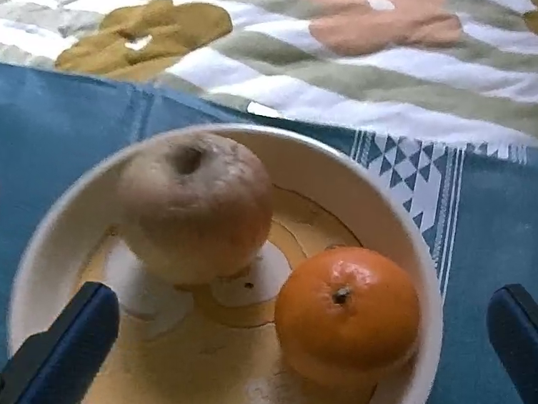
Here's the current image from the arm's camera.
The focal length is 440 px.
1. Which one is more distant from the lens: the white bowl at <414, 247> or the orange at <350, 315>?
My answer is the white bowl.
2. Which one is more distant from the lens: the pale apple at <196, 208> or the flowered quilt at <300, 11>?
My answer is the flowered quilt.
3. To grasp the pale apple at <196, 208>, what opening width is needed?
Something like 6.9 cm.
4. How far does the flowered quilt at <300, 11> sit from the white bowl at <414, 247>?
It comes to 58.1 cm.
